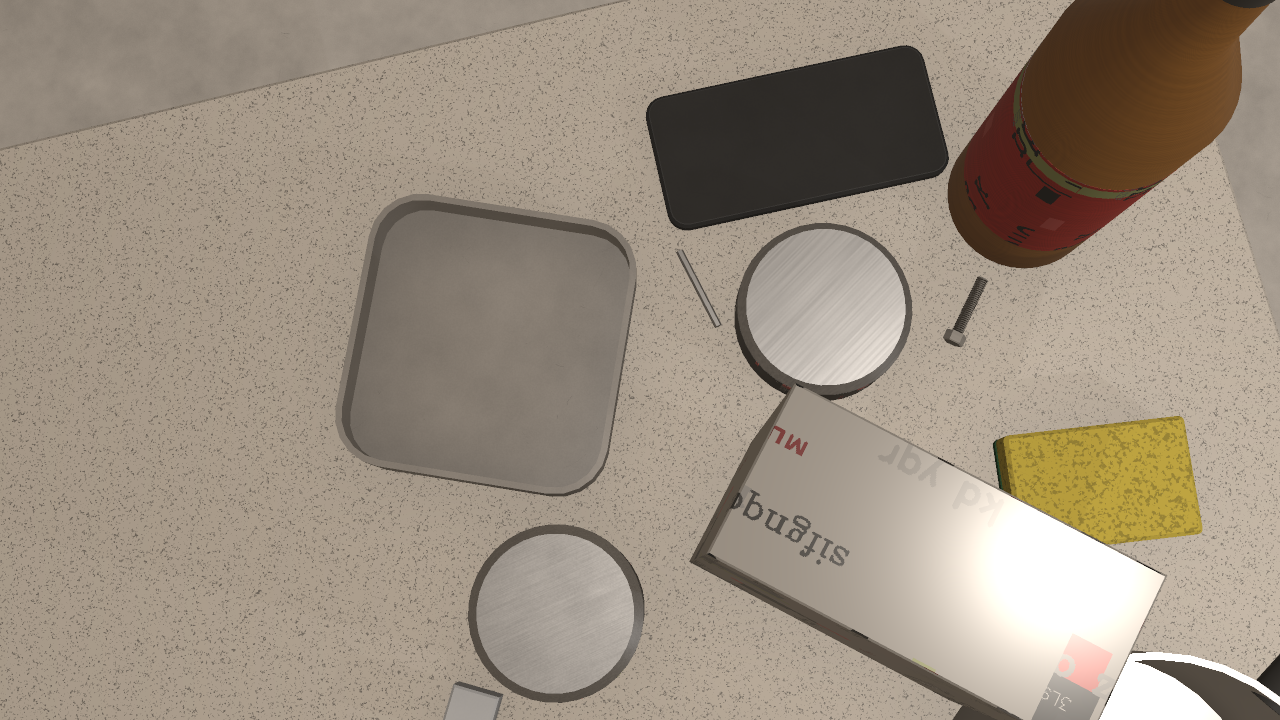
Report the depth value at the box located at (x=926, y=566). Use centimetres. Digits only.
49.7
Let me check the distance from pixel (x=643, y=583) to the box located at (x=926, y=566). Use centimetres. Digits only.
24.3
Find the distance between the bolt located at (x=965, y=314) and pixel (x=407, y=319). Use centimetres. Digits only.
28.1
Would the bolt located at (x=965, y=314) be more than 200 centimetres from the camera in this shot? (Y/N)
N
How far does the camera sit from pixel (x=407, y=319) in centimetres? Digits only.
73.4
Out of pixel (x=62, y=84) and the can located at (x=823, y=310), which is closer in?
can located at (x=823, y=310)
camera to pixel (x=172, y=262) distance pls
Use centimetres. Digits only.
74.2
